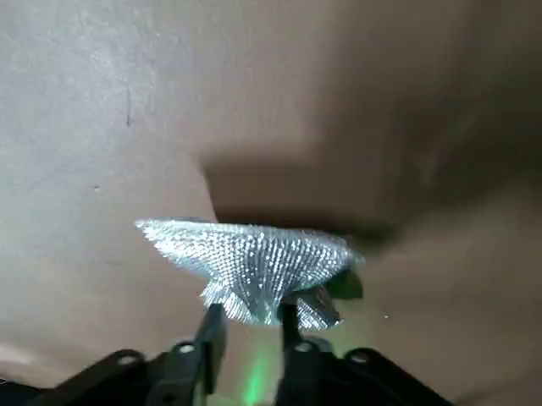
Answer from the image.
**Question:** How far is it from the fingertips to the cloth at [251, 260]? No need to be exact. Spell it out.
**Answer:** Forty-four millimetres

